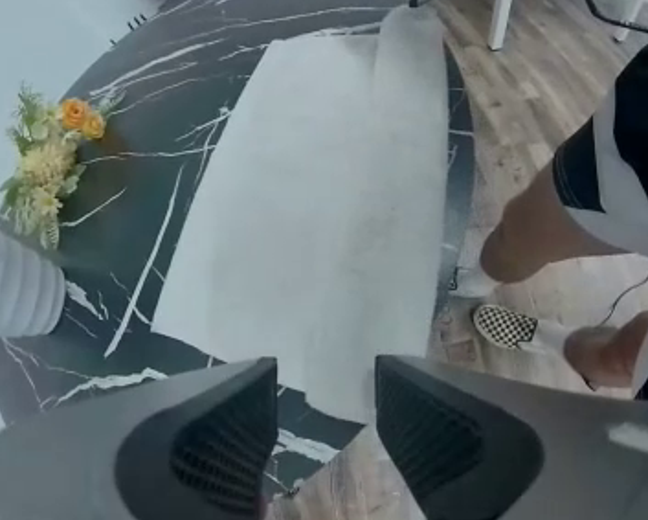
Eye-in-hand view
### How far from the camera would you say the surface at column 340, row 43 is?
223 mm

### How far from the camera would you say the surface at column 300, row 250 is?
177 mm

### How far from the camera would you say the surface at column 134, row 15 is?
882 mm

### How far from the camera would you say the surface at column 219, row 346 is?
173 mm

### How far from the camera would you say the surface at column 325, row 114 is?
201 mm

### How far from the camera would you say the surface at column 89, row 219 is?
245 mm

